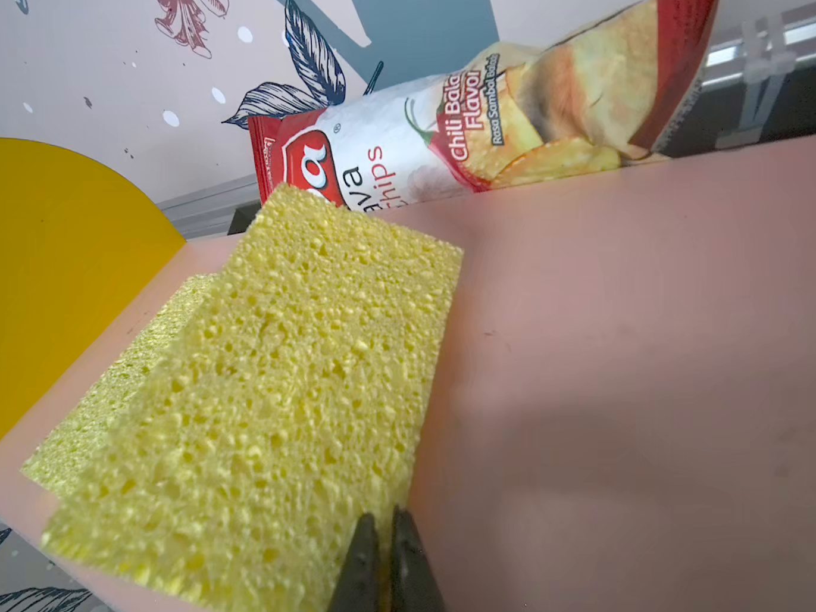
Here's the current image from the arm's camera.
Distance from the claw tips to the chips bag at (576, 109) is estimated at 6 inches.
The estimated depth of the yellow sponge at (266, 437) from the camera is 4 inches.
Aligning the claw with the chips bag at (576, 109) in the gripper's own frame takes 3 inches right and 3 inches up.
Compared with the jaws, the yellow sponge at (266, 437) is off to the left.
